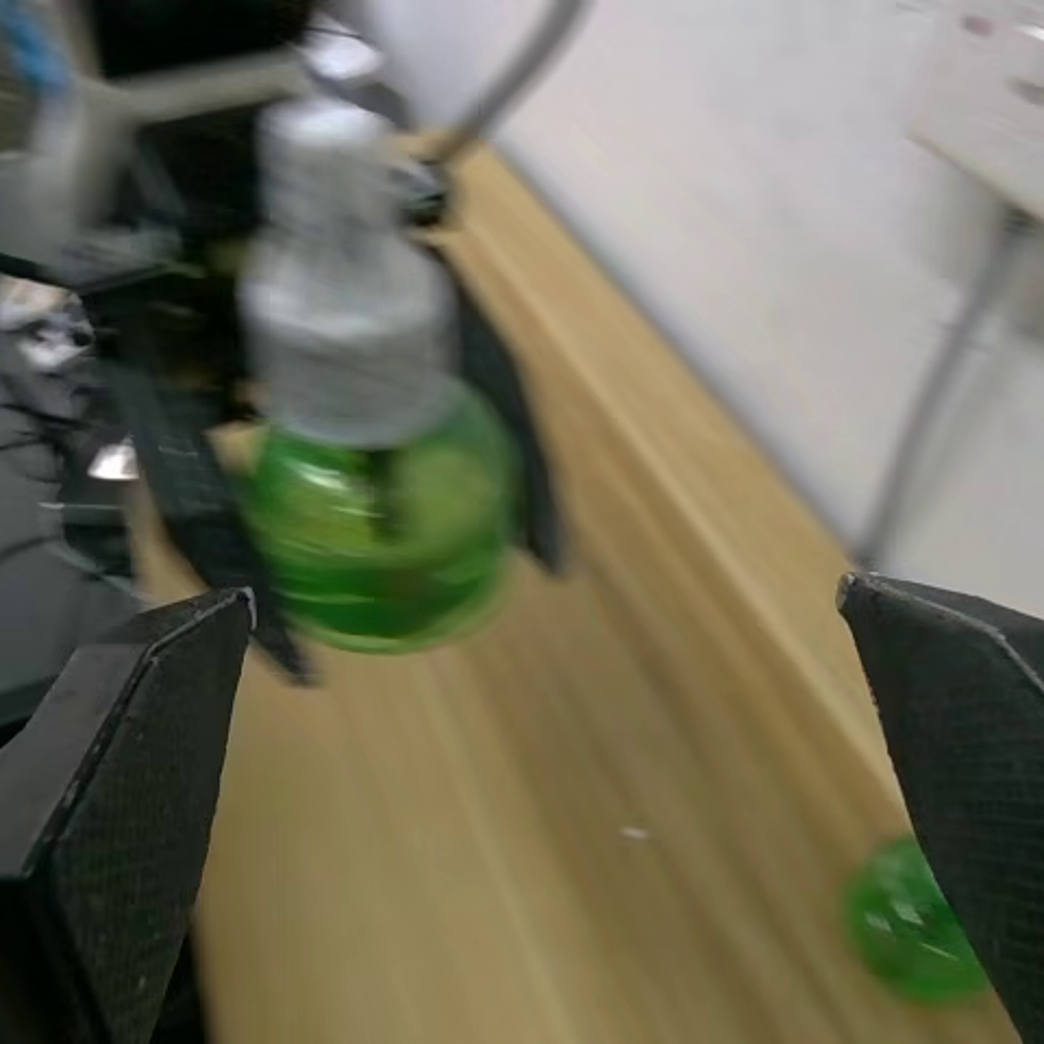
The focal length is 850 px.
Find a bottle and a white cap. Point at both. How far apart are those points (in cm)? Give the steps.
Bottle: pixel (379, 488), depth ≈ 13.5 cm
White cap: pixel (344, 305), depth ≈ 11.7 cm
Offset across the image ≈ 2.5 cm
Depth offset = 13.5 - 11.7 = 1.8 cm
Straight-line distance = √(offset across the image² + depth offset²) = √(2.5² + 1.8²) = 3.1 cm
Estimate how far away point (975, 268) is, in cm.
27.3
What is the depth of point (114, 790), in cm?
6.5
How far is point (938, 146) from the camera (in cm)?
23.5
